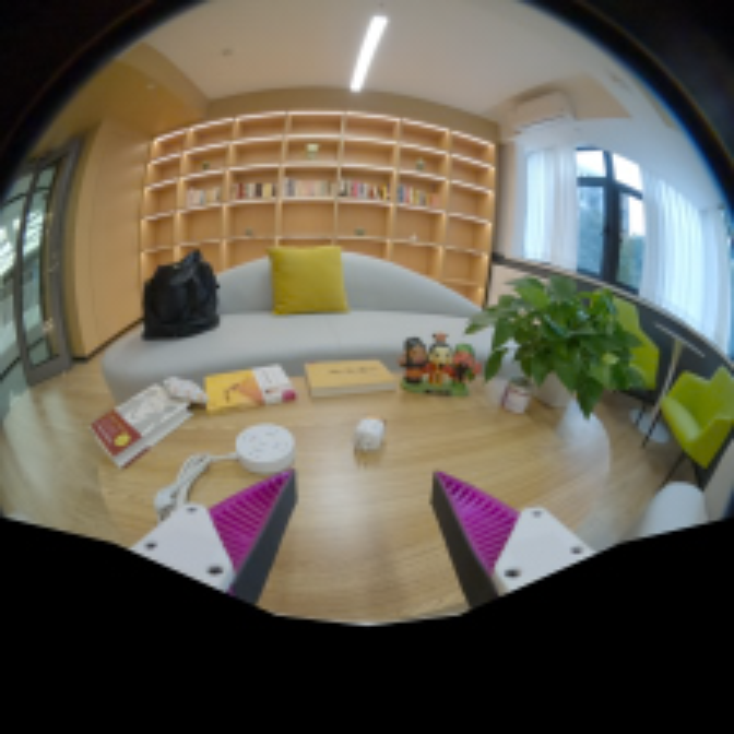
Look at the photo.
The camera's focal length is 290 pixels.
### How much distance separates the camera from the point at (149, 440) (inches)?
Approximately 15.4 in.

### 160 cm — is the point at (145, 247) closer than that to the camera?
No.

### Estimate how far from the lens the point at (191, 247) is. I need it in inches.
Approximately 93.3 in.

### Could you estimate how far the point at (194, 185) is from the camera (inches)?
Approximately 83.5 in.

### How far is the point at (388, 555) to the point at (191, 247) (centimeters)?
Approximately 313.6 cm.

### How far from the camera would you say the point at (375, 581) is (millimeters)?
Approximately 262 mm.

